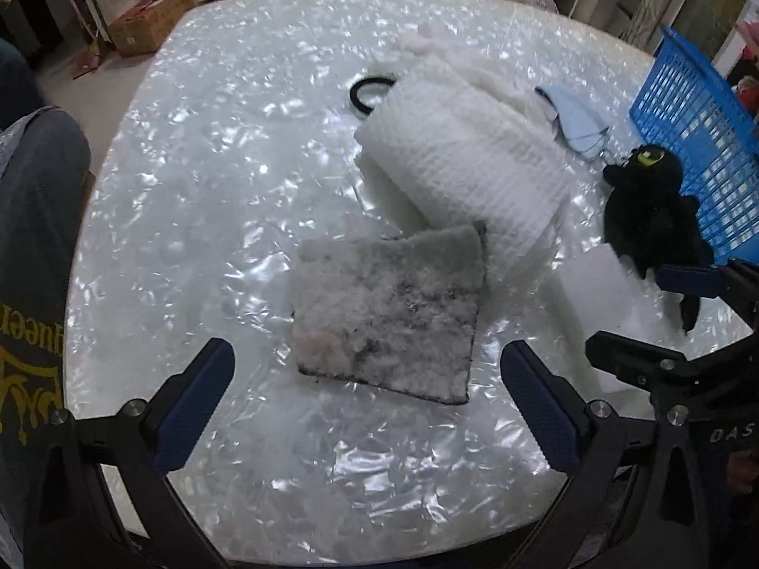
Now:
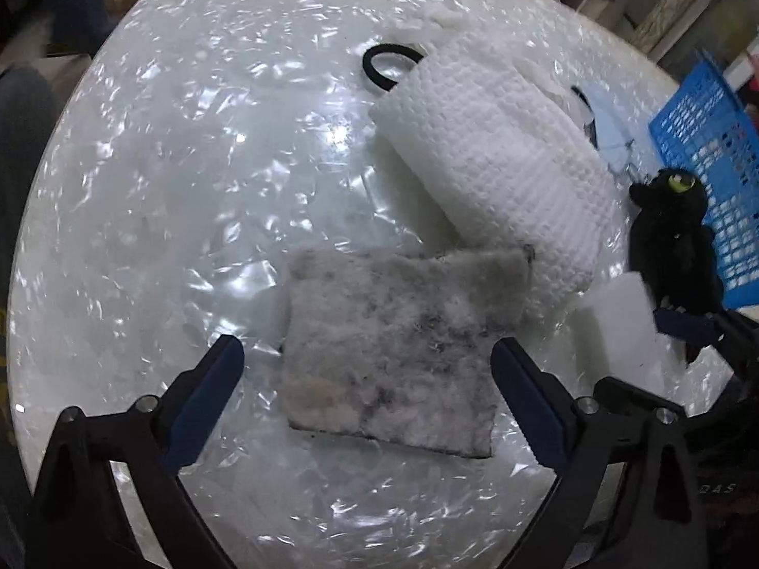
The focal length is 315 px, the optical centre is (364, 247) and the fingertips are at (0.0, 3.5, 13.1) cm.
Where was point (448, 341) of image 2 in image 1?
[422, 303]
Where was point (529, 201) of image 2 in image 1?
[480, 188]
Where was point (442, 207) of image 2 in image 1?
[413, 201]
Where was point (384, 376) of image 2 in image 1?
[371, 330]
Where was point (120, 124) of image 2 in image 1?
[161, 158]
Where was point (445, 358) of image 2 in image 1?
[421, 316]
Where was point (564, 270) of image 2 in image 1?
[513, 239]
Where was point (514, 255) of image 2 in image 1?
[465, 229]
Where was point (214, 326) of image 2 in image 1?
[244, 302]
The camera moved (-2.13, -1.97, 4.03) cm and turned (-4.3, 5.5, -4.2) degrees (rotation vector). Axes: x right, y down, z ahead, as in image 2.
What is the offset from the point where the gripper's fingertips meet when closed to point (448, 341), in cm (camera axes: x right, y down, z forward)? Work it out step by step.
Same point in image 1: (422, 303)
Lens distortion: small
With the camera's turn undone = (422, 303) rotated by (4.3, -5.5, 4.2) degrees = (387, 281)
Shift in x = 387 − 448 = -61 px
Pixels from centre = 387 − 364 = 23 px
Depth = (focal length × move right − pixels from centre × move ahead) / shift = (315 × (-2.13) − 23 × 4.03) / (-61) = (-670.95 − 92.69) / (-61) = -763.64 / (-61) = 12.5 cm
Right of the camera ≈ 3.6 cm
Down from the camera ≈ 4.0 cm
Offset = (right, down, depth) − fingertips = (3.6, 4.0, 12.5) − (0.0, 3.5, 13.1) = (3.6, 0.5, -0.6) cm
Would the fingertips close on that exact spot? maybe
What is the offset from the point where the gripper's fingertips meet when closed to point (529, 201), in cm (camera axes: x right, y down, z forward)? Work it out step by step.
Same point in image 1: (480, 188)
Lens distortion: too large to triangulate
Depth by eye ≈ 12.0 cm
Right of the camera ≈ 7.0 cm
Down from the camera ≈ -1.9 cm
Offset = (right, down, depth) − fingertips = (7.0, -1.9, 12.0) − (0.0, 3.5, 13.1) = (7.0, -5.4, -1.1) cm
Would the fingertips close on that exact spot? no
